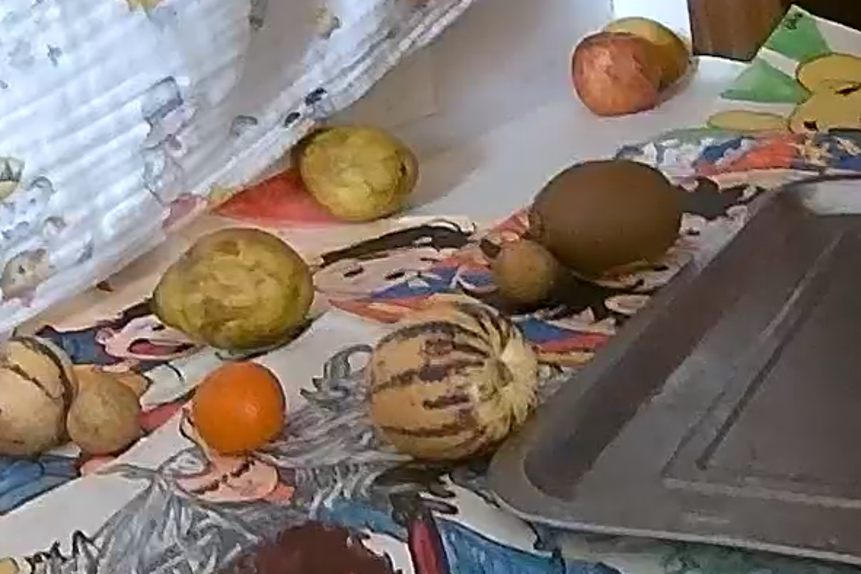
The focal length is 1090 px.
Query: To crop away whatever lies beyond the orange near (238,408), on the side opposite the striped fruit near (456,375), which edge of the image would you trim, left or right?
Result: Left.
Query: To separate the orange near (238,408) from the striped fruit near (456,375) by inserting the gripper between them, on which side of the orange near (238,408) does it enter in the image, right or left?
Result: Right.
